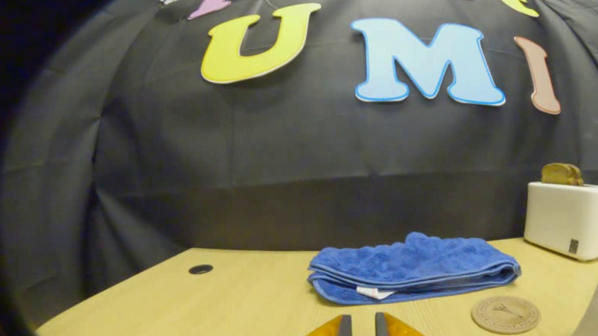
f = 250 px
Depth comparison of pixel (x=236, y=296) and the round cork coaster at (x=506, y=315): the farther is pixel (x=236, y=296).
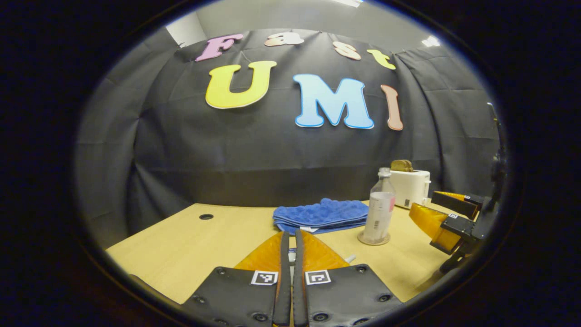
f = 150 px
Depth comparison of pixel (x=303, y=217) and the bottle at (x=379, y=213): the farther is pixel (x=303, y=217).
